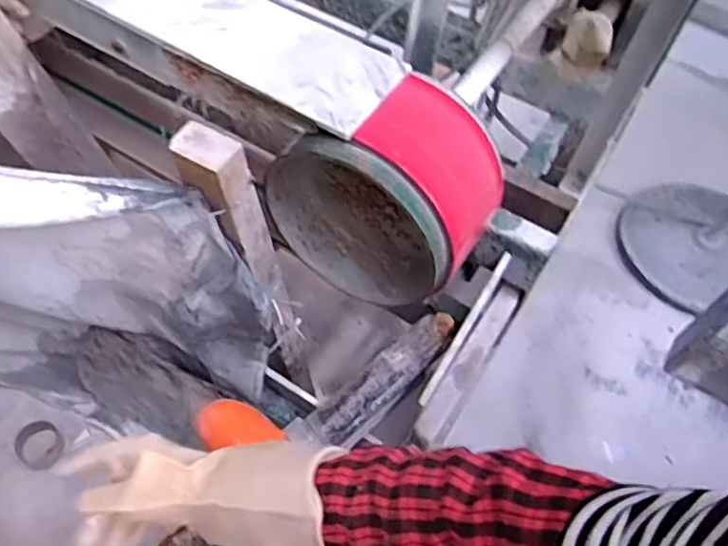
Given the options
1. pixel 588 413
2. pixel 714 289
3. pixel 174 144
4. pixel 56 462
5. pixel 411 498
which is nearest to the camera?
pixel 411 498

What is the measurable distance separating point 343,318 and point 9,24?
2.944ft

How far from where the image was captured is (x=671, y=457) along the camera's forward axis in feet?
4.453

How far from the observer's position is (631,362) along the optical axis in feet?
4.878

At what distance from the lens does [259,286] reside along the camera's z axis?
2.964 feet

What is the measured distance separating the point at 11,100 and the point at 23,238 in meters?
0.200

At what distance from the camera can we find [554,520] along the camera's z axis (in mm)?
340

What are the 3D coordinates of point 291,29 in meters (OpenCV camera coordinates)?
(-0.094, -0.316, 0.849)

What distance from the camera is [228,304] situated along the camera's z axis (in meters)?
0.955

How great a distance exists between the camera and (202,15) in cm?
86.1

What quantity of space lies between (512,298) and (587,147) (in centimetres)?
32.3

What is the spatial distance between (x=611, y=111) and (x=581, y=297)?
48.2 cm

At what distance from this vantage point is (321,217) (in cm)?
98.0

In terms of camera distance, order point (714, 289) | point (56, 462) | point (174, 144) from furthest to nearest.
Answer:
point (714, 289) > point (56, 462) > point (174, 144)

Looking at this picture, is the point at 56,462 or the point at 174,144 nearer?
the point at 174,144

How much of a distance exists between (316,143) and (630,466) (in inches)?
38.26

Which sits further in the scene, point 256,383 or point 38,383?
point 38,383

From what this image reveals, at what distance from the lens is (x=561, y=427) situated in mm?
1376

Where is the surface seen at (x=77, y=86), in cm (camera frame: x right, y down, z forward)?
(-52.3, -34.1, 117.8)

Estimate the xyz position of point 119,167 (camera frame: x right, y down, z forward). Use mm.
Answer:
(-432, -186, 1143)

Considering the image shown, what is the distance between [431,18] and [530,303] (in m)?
0.682

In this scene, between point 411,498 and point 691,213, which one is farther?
point 691,213

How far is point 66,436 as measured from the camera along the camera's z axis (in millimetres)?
1280
